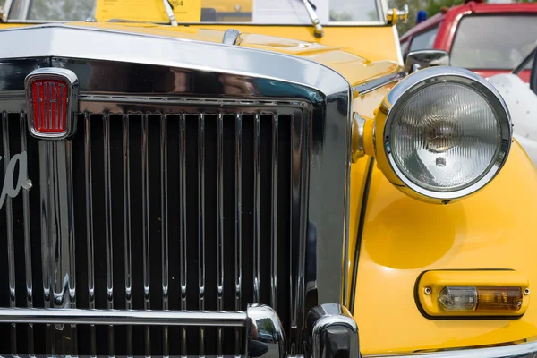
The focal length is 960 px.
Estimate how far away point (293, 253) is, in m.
1.36
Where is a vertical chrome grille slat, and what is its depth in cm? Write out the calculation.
Position in the image: (145, 225)
Edge pixels: (145, 114), (147, 355)
Apparent span = sqrt((147 - 145)**2 + (355 - 114)**2) = 241 px
Actual span ~ 33.4 cm
Distance from the camera = focal length * actual span / apparent span = 960 * 33.4 / 241 = 133.0 cm
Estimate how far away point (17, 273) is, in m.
1.36
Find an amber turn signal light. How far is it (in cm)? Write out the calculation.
Position in the image: (473, 294)
Edge pixels: (416, 294), (529, 294)
Apparent span = 529 - 416 = 113 px
Actual span ~ 15.7 cm
Distance from the camera = focal length * actual span / apparent span = 960 * 15.7 / 113 = 133.4 cm
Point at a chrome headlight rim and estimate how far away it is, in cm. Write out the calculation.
Position in the image: (459, 79)
Edge pixels: (413, 73), (490, 181)
Apparent span = sqrt((490 - 413)**2 + (181 - 73)**2) = 133 px
Actual span ~ 17.8 cm
Distance from the camera = focal length * actual span / apparent span = 960 * 17.8 / 133 = 128.5 cm
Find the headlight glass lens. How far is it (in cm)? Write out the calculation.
Position in the image: (445, 137)
Edge pixels: (397, 166), (491, 107)
Apparent span = sqrt((491 - 397)**2 + (166 - 107)**2) = 111 px
Actual span ~ 15.2 cm
Distance from the camera = focal length * actual span / apparent span = 960 * 15.2 / 111 = 131.5 cm
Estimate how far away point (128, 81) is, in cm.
127.6
